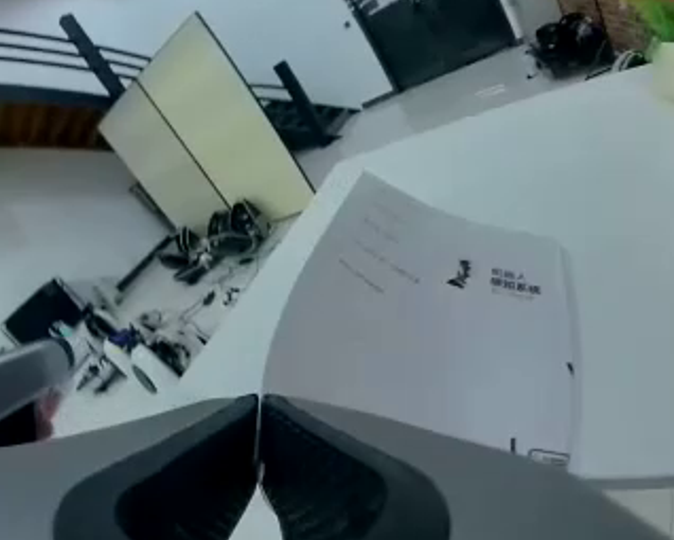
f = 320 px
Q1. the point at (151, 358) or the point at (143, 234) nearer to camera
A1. The point at (151, 358).

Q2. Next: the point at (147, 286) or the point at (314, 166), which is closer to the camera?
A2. The point at (147, 286).

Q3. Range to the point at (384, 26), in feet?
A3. Roughly 13.3 feet.

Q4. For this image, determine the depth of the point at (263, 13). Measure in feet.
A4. Roughly 13.5 feet.

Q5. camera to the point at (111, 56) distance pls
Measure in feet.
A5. Roughly 9.7 feet.

